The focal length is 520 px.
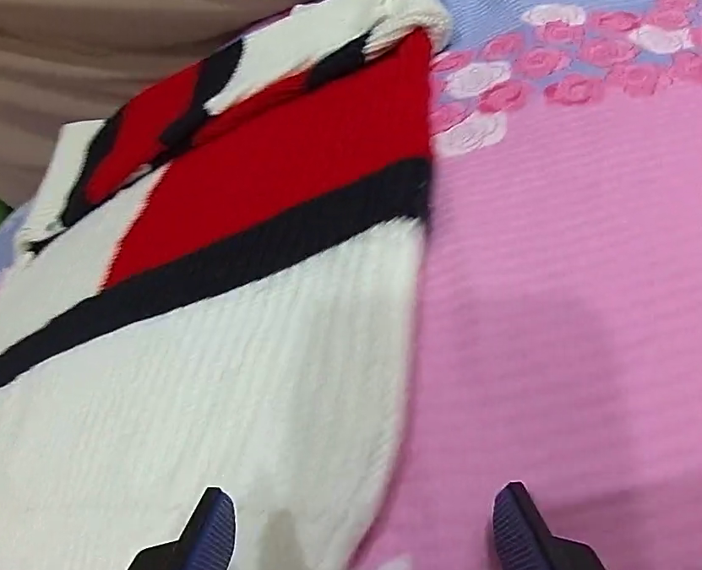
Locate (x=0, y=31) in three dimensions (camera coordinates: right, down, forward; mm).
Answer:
(-466, -366, 533)

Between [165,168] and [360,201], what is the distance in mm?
236

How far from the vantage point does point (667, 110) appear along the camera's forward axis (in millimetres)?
187

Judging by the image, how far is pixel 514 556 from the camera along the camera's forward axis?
93mm

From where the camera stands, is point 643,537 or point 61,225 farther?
point 61,225

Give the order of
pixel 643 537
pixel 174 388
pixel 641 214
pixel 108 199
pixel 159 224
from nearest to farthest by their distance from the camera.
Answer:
pixel 643 537, pixel 641 214, pixel 174 388, pixel 159 224, pixel 108 199

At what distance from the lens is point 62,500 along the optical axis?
20.2 cm

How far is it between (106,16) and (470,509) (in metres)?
0.644

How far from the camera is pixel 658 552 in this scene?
0.298ft

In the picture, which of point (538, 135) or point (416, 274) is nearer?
point (416, 274)

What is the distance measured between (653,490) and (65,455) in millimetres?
247

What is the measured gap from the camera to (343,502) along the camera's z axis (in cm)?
13.3

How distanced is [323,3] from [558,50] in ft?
0.845

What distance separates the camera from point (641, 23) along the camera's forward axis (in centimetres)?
24.2

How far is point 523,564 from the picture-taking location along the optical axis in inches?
3.43

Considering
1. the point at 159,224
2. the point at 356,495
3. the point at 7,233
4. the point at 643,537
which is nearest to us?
the point at 643,537

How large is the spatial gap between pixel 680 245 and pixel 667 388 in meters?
0.052

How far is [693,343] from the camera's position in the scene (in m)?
0.120

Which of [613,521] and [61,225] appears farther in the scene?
[61,225]

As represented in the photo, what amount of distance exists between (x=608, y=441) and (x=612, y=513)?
0.019 metres

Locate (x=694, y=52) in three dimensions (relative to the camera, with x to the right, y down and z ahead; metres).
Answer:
(0.171, -0.127, 0.207)

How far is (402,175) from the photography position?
0.219 m

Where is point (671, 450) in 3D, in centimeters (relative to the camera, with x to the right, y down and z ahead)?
(7.8, 3.7, 10.5)
